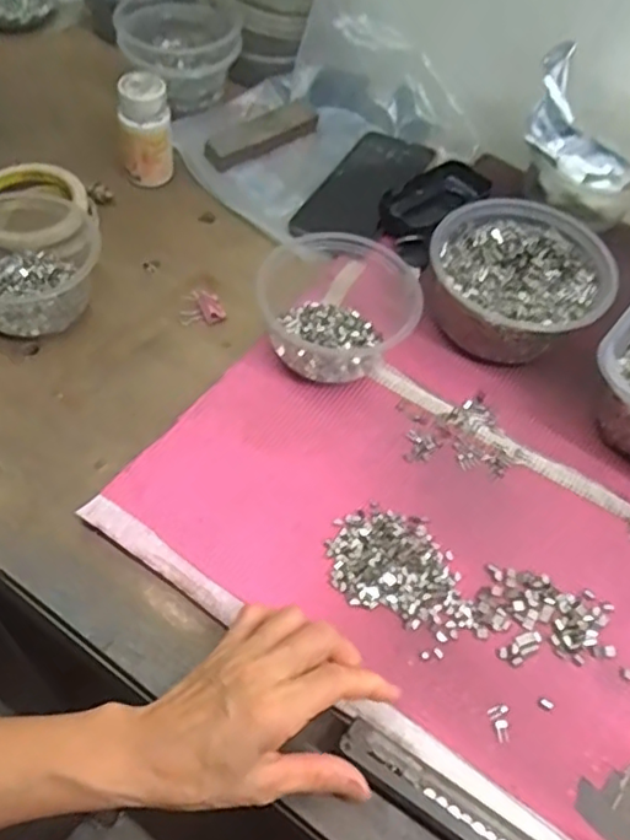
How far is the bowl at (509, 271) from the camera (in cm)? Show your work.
Endpoints: (423, 281), (618, 281)
True size ≈ 15.4 cm
Size in pixels = 618 - 423 = 195 px
Focal length ≈ 710 px
Distance = focal length * true size / size in pixels = 710 * 15.4 / 195 = 56.1 cm
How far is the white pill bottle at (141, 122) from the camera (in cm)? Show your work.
Endpoints: (140, 70), (149, 188)
True size ≈ 10.3 cm
Size in pixels = sqrt((149 - 140)^2 + (188 - 70)^2) = 118 px
Distance = focal length * true size / size in pixels = 710 * 10.3 / 118 = 62.0 cm
